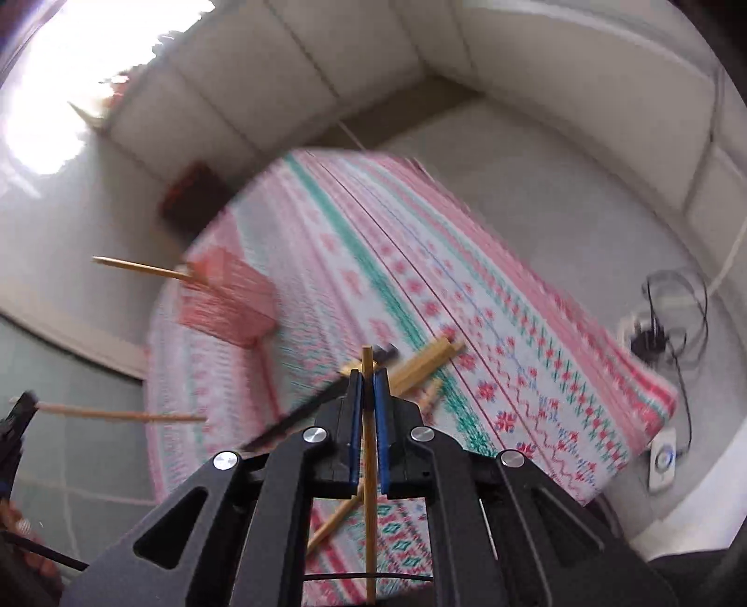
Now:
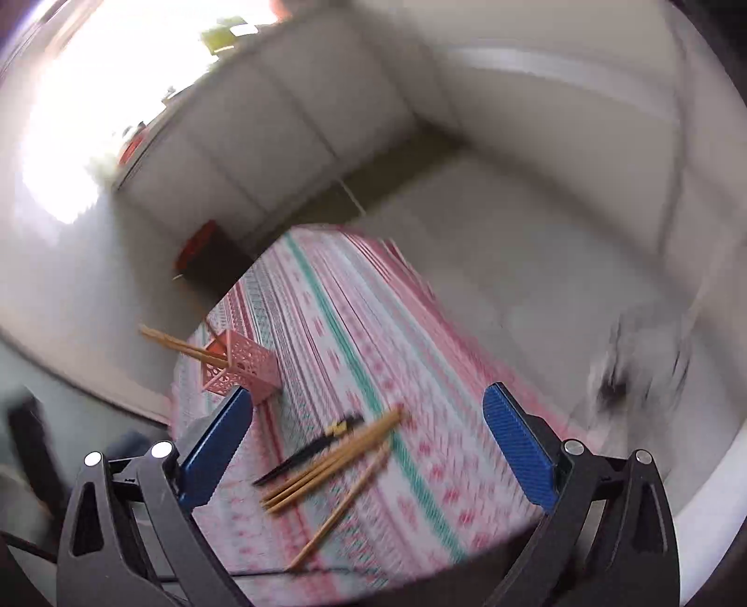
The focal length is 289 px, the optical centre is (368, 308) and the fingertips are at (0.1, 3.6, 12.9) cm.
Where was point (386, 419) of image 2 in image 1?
[430, 353]
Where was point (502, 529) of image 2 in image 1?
[585, 488]
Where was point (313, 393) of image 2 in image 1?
[324, 324]
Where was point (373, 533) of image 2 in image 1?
[415, 510]
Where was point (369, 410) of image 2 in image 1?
[405, 342]
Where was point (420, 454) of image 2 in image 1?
[480, 399]
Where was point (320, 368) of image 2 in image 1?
[334, 292]
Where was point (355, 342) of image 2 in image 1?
[380, 258]
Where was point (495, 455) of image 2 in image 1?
[578, 396]
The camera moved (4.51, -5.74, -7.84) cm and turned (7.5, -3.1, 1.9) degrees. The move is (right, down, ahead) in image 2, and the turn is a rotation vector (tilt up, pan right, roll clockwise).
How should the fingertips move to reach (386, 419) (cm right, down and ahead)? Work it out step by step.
In image 1: (430, 353)
Lens distortion: small
Corrected for the turn = (430, 353) rotated by (-7.5, 3.1, -1.9) degrees = (451, 391)
Shift in x = 451 - 386 = 65 px
Pixels from centre = 451 - 368 = 83 px
Depth = (focal length · move right - pixels from centre · move ahead) / shift = (289 · 4.51 - 83 · (-7.84)) / 65 = (1303.39 - (-650.72)) / 65 = 1954.11 / 65 = 30.1 cm
Right of the camera ≈ 2.0 cm
Down from the camera ≈ 12.2 cm
From the fingertips = (right, down, depth) - fingertips = (2.0, 12.2, 30.1) - (0.1, 3.6, 12.9) = (1.9, 8.6, 17.2) cm
If I closed now, would that point be between the fingertips? no
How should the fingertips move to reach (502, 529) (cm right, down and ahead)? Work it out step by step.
In image 1: (585, 488)
Lens distortion: too large to triangulate
Estimated depth ≈ 18.1 cm
Right of the camera ≈ 12.1 cm
Down from the camera ≈ 20.0 cm
From the fingertips = (right, down, depth) - fingertips = (12.1, 20.0, 18.1) - (0.1, 3.6, 12.9) = (12.0, 16.4, 5.2) cm
If I closed now, would that point be between the fingertips? no
